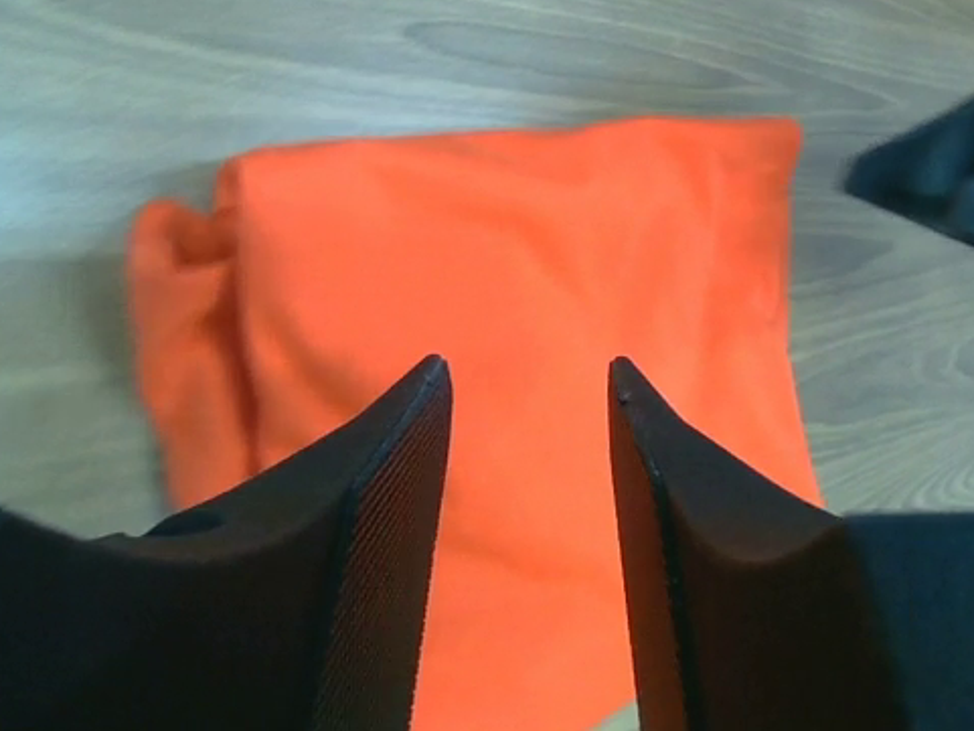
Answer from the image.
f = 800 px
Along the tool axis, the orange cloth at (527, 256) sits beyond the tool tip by 8.4 centimeters.
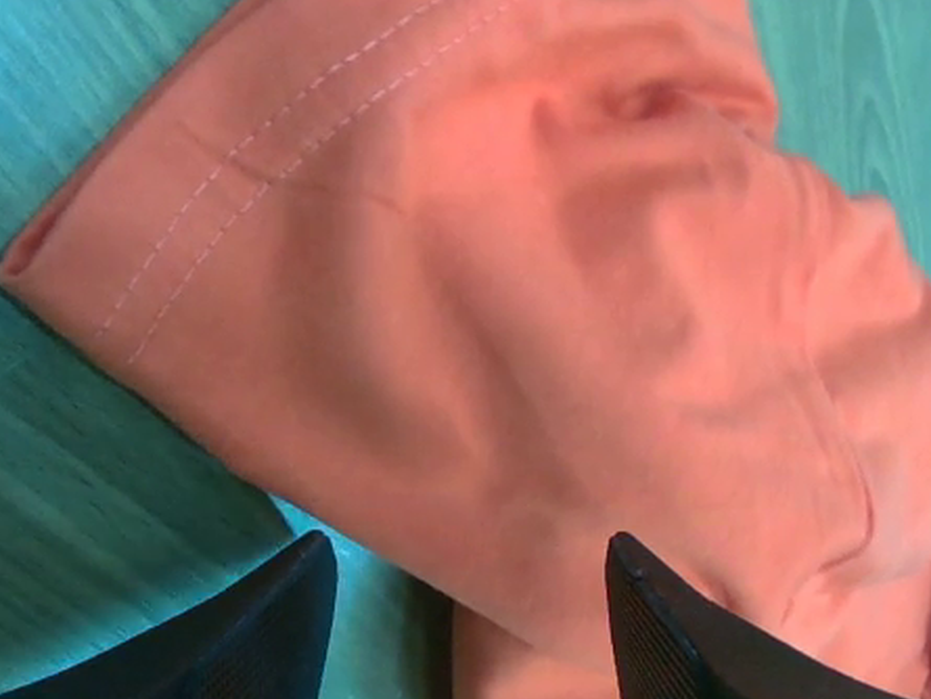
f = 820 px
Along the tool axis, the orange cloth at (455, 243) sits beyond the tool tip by 4.1 centimeters.
